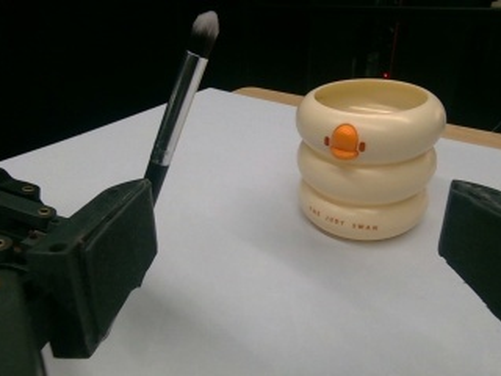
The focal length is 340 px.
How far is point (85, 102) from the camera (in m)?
1.132
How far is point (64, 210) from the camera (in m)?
0.316
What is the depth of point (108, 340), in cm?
19.8
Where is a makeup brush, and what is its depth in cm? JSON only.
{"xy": [205, 25], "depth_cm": 10.7}
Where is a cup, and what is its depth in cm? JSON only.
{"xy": [371, 121], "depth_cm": 20.4}
